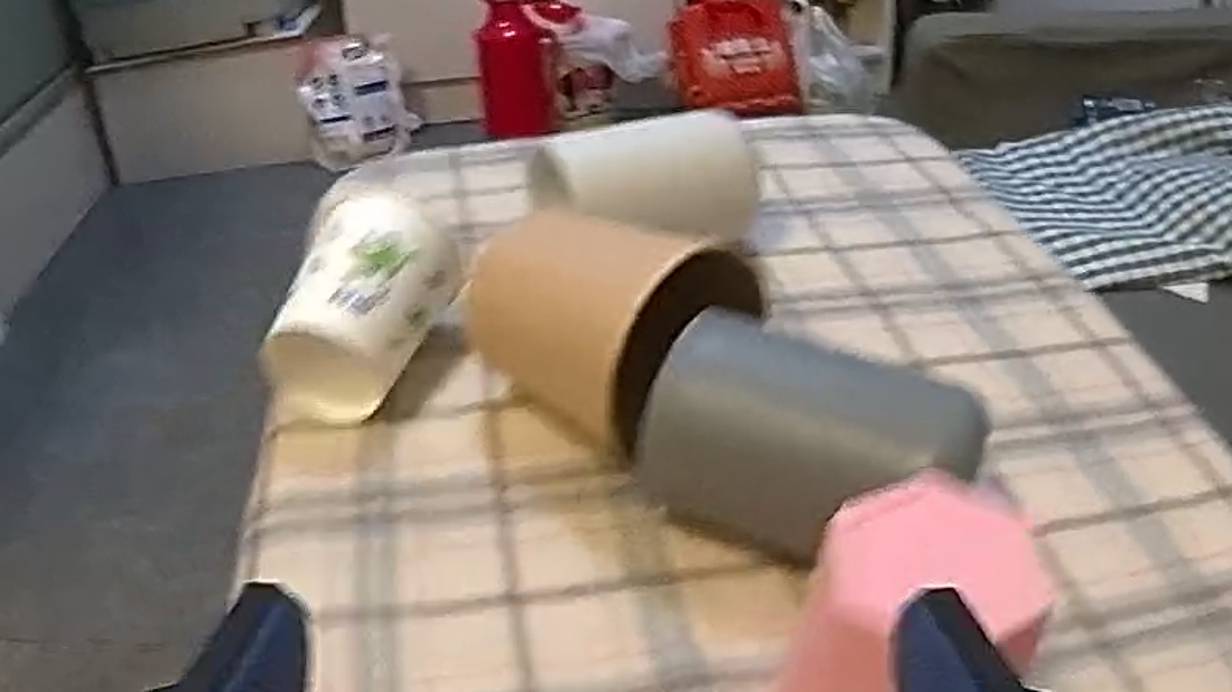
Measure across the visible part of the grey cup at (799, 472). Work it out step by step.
Physical size ≈ 6.7 cm
Edges: (773, 552), (840, 351)
Apparent size = √((840 - 773)² + (552 - 351)²) = 212 px
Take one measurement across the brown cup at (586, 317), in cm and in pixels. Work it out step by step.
Physical size ≈ 7.9 cm
Edges: (520, 389), (665, 233)
Apparent size = √((665 - 520)² + (389 - 233)²) = 213 px
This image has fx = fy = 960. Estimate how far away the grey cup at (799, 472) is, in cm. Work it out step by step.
Depth = focal length · physical size / apparent size = 960 · 6.7 / 212 = 30.3 cm
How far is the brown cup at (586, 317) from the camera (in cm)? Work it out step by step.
Depth = focal length · physical size / apparent size = 960 · 7.9 / 213 = 35.6 cm
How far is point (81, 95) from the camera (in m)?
1.768
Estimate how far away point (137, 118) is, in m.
1.842
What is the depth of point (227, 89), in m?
1.828
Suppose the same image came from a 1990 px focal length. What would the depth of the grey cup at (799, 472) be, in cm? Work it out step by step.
Depth = focal length · physical size / apparent size = 1990 · 6.7 / 212 = 62.9 cm
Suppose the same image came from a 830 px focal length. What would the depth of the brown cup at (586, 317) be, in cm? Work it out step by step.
Depth = focal length · physical size / apparent size = 830 · 7.9 / 213 = 30.8 cm
